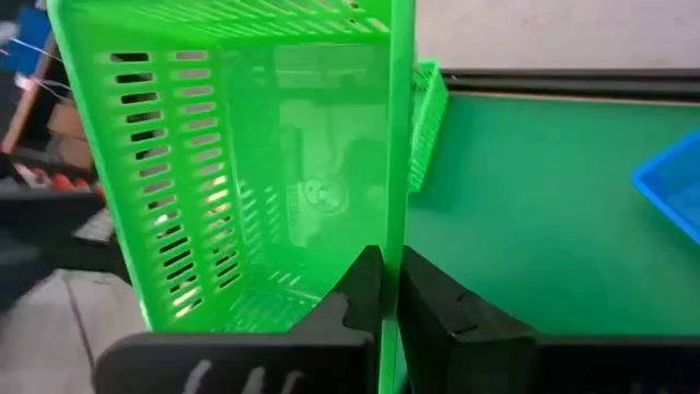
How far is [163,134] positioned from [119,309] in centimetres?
329.2

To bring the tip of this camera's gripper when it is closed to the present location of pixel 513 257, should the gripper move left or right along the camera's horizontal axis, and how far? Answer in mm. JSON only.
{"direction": "right", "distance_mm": 142}

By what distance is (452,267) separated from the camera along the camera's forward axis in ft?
1.21

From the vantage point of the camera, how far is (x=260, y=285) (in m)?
0.22

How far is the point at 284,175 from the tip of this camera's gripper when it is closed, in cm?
9.8

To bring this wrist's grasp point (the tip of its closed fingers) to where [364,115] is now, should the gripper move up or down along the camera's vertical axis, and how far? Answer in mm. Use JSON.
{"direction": "up", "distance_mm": 57}

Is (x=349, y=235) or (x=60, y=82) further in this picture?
(x=60, y=82)

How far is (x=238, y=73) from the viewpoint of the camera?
0.18 metres

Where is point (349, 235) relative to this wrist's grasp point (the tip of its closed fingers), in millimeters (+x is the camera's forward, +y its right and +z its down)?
(78, -12, 1)

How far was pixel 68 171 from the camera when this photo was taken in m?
3.24

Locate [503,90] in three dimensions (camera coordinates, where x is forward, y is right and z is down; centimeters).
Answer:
(37.5, 16.2, -11.6)

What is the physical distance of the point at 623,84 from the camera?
0.30m

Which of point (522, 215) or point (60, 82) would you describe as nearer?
point (522, 215)

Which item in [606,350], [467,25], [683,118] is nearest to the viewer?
[606,350]

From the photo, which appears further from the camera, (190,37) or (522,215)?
(522,215)

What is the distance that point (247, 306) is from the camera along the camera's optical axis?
204 millimetres

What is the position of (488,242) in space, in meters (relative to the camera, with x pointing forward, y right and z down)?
(0.351, 0.136, 0.043)

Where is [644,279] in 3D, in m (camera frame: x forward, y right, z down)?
(0.267, 0.224, 0.061)

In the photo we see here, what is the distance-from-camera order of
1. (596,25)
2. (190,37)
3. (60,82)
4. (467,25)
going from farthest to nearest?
1. (60,82)
2. (467,25)
3. (596,25)
4. (190,37)

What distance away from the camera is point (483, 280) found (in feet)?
1.13

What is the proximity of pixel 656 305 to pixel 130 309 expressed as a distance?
3.17 metres

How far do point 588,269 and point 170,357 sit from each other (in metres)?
0.34

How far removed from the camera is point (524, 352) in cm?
3.8

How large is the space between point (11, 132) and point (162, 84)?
3.99 m

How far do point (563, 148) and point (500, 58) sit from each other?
0.13 meters

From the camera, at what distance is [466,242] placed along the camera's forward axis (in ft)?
1.20

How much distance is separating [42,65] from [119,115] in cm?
401.9
